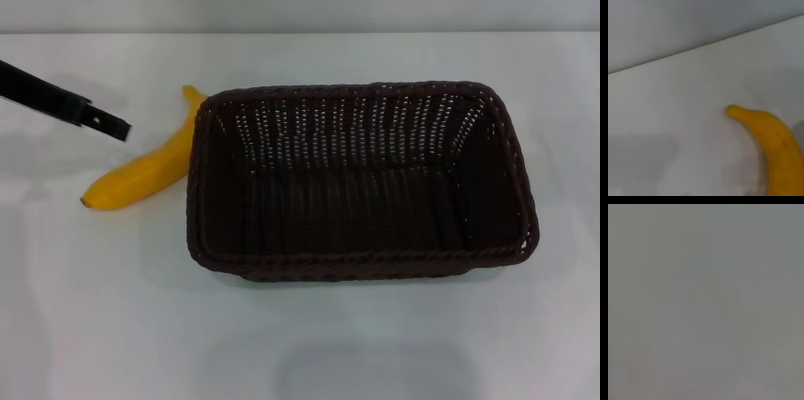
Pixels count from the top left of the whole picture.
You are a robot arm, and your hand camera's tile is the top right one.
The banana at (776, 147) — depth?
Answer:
Approx. 26.2cm
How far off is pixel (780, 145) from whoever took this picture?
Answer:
Approx. 26.1cm
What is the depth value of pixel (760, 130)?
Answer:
Approx. 27.5cm
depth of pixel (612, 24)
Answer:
Approx. 28.3cm
